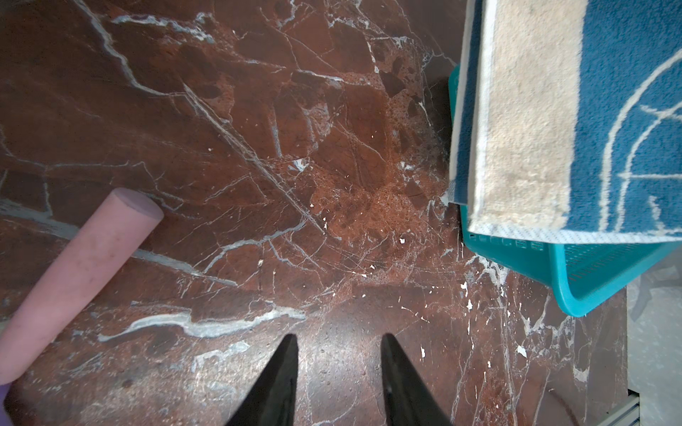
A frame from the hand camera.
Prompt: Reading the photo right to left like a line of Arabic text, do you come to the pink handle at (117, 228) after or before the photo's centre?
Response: After.

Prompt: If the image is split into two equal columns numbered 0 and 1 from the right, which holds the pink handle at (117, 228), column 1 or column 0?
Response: Column 1.

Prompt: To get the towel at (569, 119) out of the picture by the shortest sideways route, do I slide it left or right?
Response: Right.

